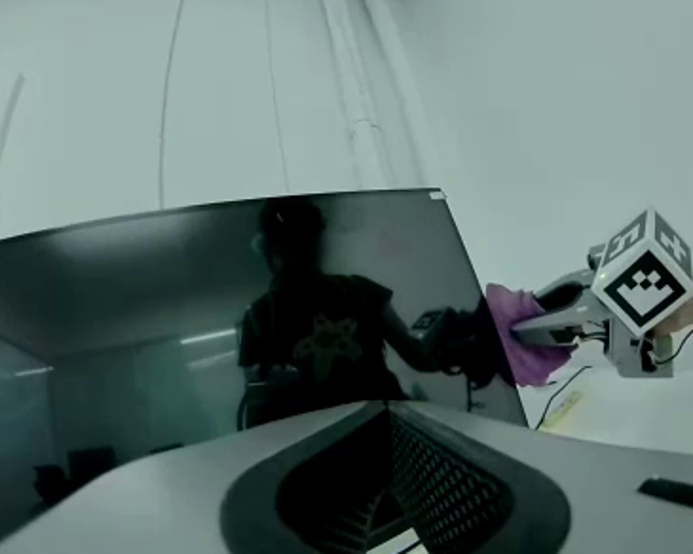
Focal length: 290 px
- how far away is pixel (350, 154) from the camera in this shot
- 32.0 inches
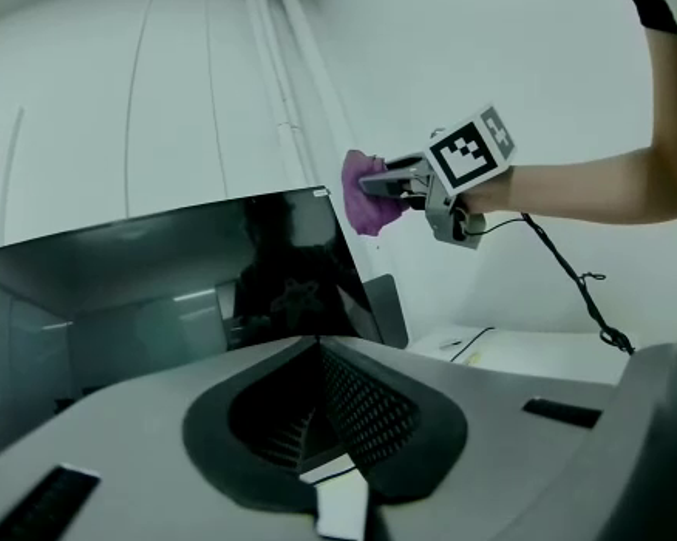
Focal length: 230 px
- how far away is pixel (350, 326) from the camera in this shot
- 12.7 inches
